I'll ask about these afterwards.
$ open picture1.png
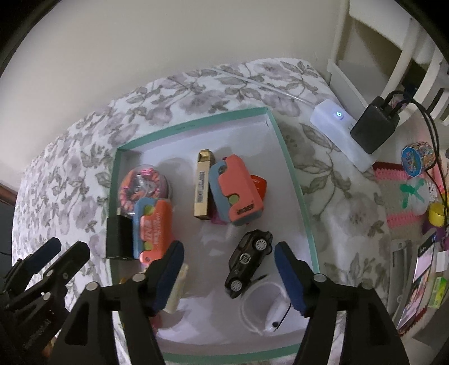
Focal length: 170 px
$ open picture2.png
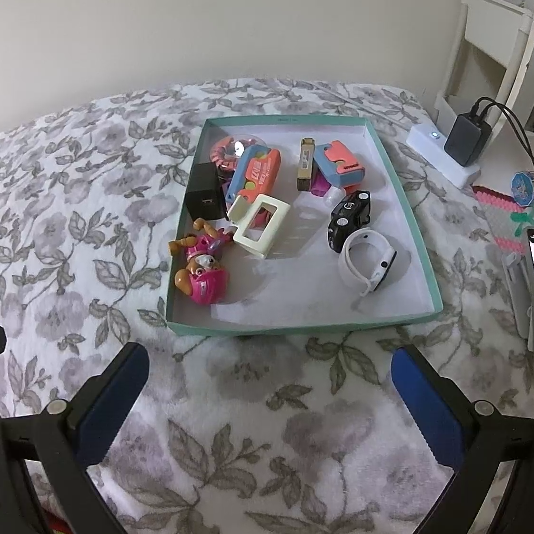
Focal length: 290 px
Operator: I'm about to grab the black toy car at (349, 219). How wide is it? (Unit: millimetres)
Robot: approx. 32 mm
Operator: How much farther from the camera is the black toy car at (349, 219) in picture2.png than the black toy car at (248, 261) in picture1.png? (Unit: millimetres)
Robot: 115 mm
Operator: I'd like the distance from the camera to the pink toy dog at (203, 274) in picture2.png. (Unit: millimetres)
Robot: approx. 223 mm
